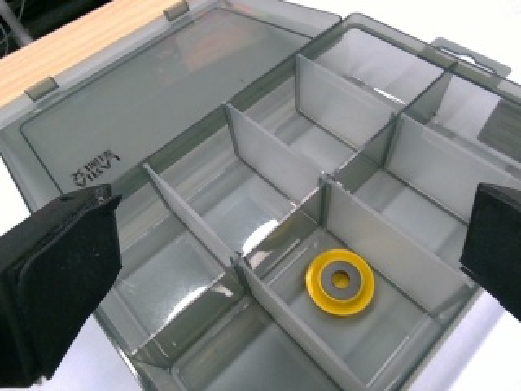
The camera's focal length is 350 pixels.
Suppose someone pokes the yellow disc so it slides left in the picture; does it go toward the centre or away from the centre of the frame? toward the centre
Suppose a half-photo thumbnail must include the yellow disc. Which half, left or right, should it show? right
